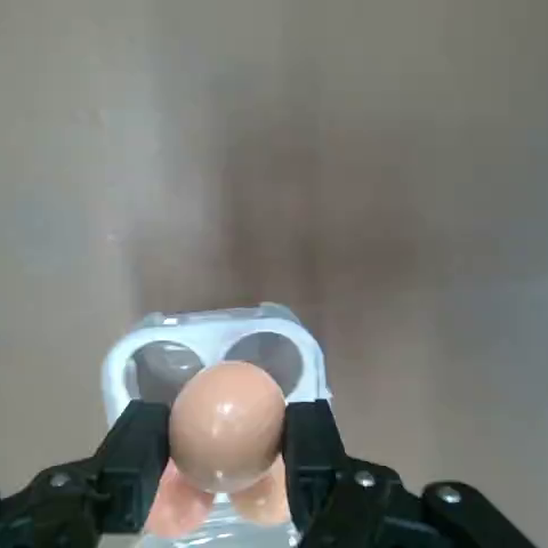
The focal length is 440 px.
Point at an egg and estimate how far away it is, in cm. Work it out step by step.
Position in the image: (226, 417)
Edges: (221, 491), (231, 362)
Apparent size = sqrt((231 - 221)^2 + (491 - 362)^2) = 129 px
Actual size: about 3.7 cm
Distance from the camera = focal length * actual size / apparent size = 440 * 3.7 / 129 = 12.6 cm
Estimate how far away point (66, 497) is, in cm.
9.0
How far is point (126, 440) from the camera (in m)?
0.112
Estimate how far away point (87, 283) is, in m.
0.227
